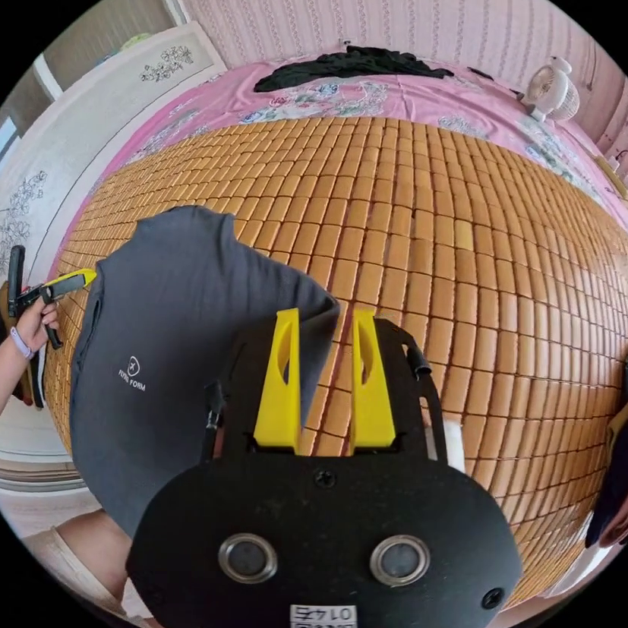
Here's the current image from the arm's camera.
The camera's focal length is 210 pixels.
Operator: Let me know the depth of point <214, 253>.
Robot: 23.9 cm
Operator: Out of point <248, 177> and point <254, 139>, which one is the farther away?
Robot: point <254, 139>
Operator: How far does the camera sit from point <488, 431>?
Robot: 13.5 cm
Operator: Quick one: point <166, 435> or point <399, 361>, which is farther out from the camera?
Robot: point <166, 435>
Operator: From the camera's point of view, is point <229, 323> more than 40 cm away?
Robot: nope
